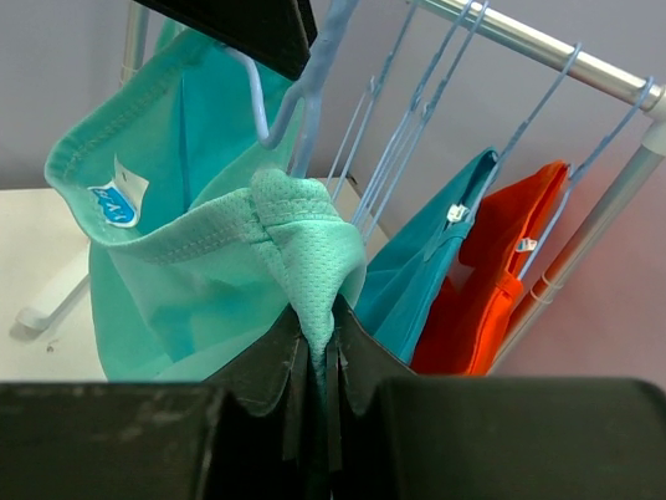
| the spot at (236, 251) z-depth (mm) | 146 |
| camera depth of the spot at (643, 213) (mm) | 567 |
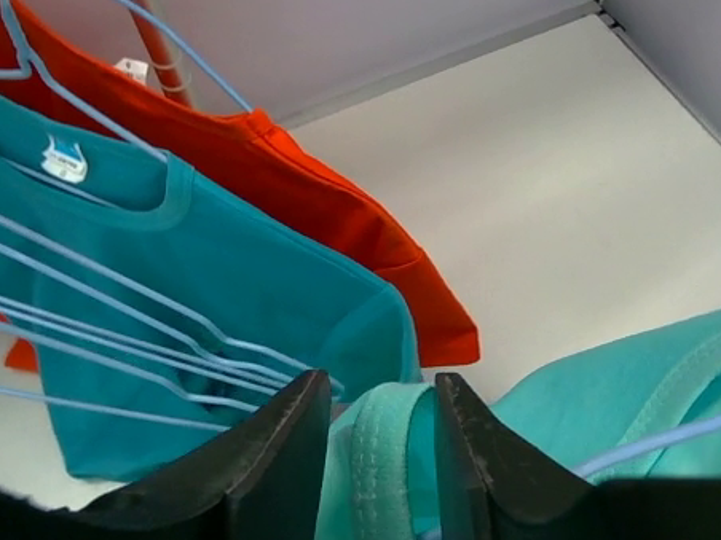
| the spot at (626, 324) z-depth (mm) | 660 |
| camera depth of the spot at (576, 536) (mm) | 42 |
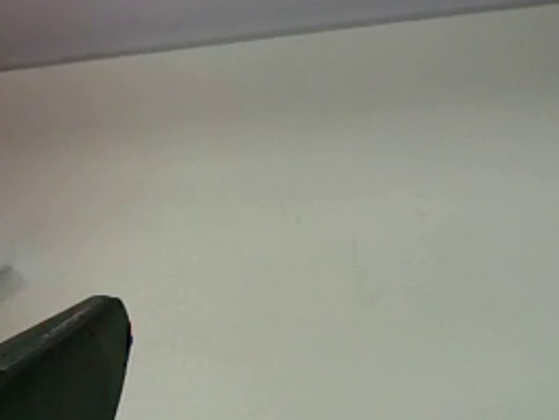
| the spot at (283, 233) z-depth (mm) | 597 |
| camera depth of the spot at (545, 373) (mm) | 489 |
